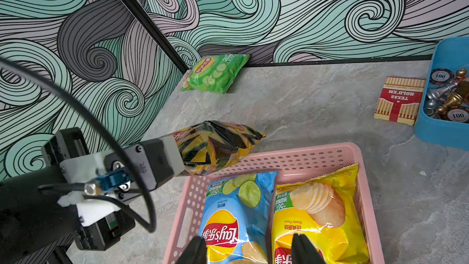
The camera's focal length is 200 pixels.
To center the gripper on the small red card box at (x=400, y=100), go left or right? Right
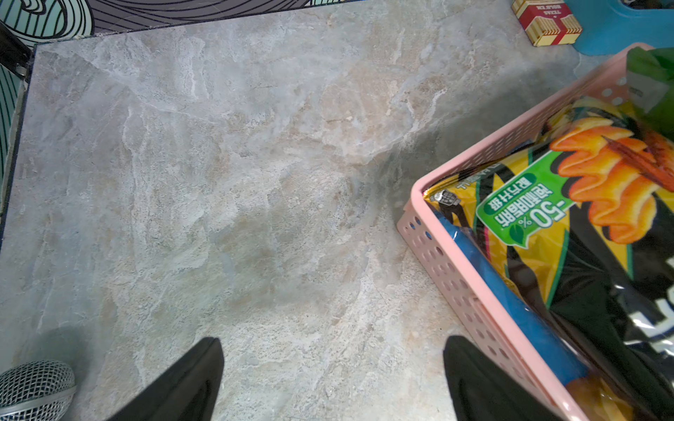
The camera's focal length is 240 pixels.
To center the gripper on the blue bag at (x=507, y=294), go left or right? Right
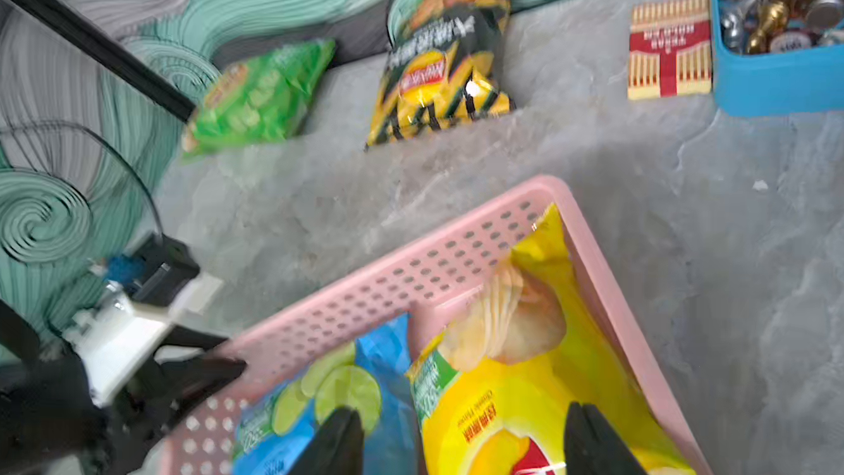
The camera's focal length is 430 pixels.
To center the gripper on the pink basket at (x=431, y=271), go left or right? Left
